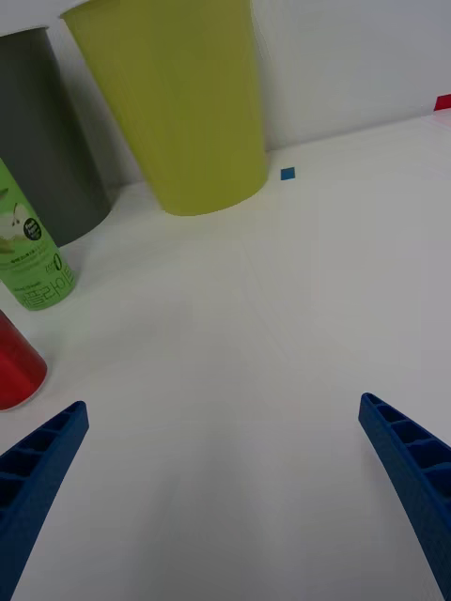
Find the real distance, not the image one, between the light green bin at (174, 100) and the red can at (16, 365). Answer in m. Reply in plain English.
The distance of the light green bin at (174, 100) from the red can at (16, 365) is about 0.292 m.
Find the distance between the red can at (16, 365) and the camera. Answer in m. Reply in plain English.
The distance from the camera to the red can at (16, 365) is 0.274 m.
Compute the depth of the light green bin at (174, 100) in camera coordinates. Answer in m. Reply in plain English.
The range from the camera to the light green bin at (174, 100) is 0.373 m.
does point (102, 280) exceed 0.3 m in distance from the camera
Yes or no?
Yes.
